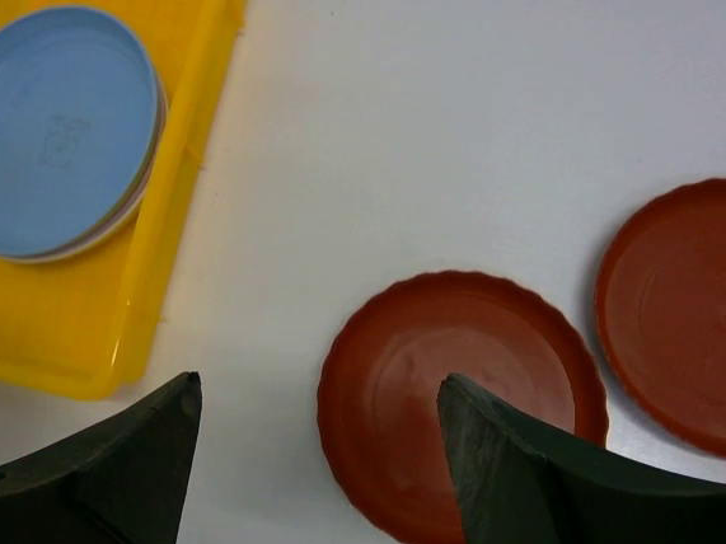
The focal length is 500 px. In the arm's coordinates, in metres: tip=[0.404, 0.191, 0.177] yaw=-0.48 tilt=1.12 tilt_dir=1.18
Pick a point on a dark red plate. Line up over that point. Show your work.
Dark red plate: pixel (402, 407)
Going straight down, the gripper lands at: (374, 414)
Gap right in the picture ~ 0.018 m
Gap up in the picture ~ 0.005 m
Picture right, in the arm's axes = (cos(yaw), sin(yaw)) = (cos(-0.48), sin(-0.48)) = (0.887, -0.462)
Picture up, in the arm's axes = (-sin(yaw), cos(yaw)) = (0.462, 0.887)
Move = gap right * picture right + gap up * picture up = 0.018 * (0.887, -0.462) + 0.005 * (0.462, 0.887) = (0.018, -0.004) m
New position = tip + move = (0.404, 0.191) + (0.018, -0.004) = (0.422, 0.187) m
Distance to move = sqrt(0.018**2 + (-0.004)**2) = 0.018 m
Already lined up (within 0.02 m)? 0.018 < 0.02, so yes
